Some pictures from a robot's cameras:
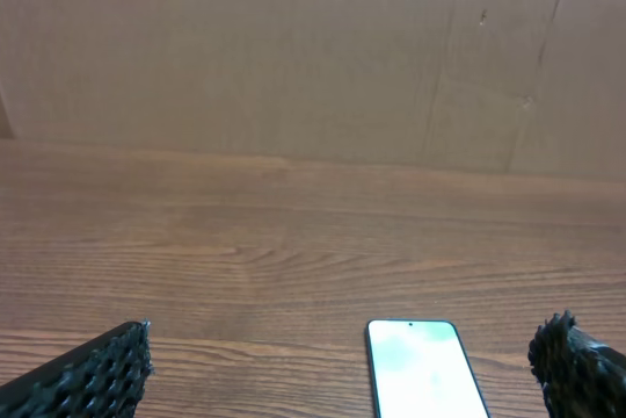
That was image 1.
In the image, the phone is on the right.
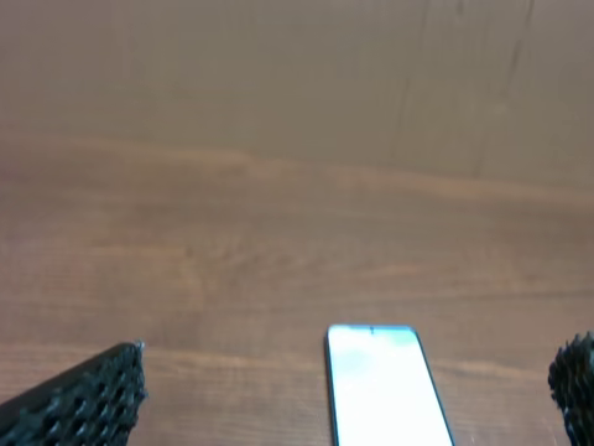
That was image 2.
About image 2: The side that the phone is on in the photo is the right.
